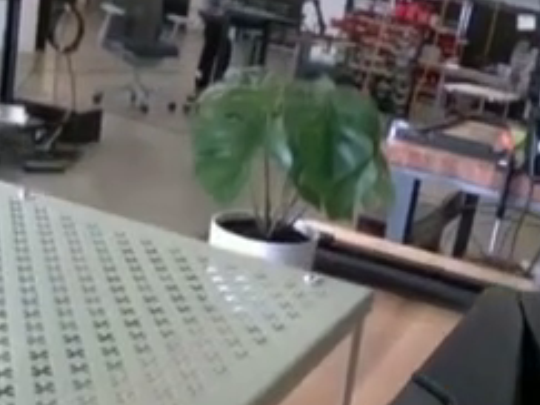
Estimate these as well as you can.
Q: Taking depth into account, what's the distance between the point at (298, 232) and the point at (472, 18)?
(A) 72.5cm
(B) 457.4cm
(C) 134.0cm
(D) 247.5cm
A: (B)
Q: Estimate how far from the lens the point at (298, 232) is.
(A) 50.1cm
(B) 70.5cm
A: (B)
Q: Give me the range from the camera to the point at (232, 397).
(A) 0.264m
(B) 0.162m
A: (A)
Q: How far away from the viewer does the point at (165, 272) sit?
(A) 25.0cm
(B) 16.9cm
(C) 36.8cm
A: (C)
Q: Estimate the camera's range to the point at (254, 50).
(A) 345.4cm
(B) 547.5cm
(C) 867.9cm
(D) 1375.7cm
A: (B)
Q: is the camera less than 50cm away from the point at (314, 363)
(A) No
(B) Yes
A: (B)
